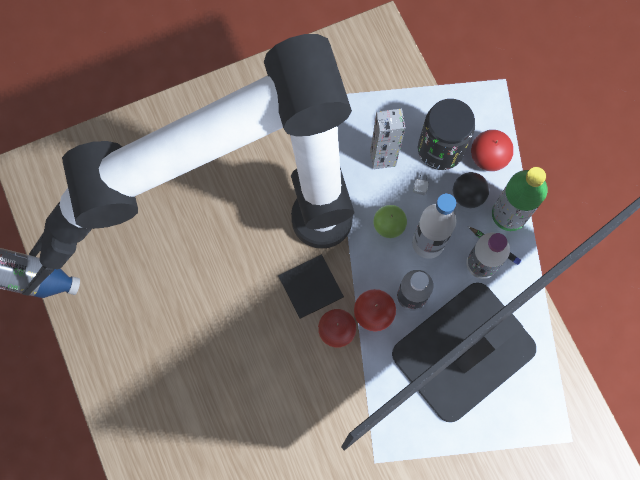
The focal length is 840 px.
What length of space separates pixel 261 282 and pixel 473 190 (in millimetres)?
419

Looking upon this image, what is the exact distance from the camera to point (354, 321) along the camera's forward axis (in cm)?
147.6

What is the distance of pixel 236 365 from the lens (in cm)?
149.7

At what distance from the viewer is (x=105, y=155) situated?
1141mm

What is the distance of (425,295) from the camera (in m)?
1.442

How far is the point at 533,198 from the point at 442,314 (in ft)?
0.867

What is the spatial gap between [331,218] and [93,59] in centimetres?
137.0

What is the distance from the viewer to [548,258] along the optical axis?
232.6 cm

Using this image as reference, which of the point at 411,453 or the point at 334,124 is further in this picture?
the point at 411,453

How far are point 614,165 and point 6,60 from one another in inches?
70.76

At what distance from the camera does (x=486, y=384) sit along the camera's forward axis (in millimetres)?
1479

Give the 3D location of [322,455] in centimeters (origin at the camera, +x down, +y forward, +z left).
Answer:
(37.2, 145.4, -0.4)

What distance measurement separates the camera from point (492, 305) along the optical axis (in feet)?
4.982

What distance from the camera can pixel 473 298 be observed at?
4.993 feet

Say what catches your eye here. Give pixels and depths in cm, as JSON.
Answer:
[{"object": "bottle", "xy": [435, 227], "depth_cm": 140.2}, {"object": "jar", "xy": [446, 134], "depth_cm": 147.5}]

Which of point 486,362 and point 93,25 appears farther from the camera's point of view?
point 93,25

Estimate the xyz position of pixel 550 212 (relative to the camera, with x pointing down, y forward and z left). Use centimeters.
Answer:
(-7.7, 236.4, -64.6)

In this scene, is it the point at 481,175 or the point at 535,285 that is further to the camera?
the point at 481,175
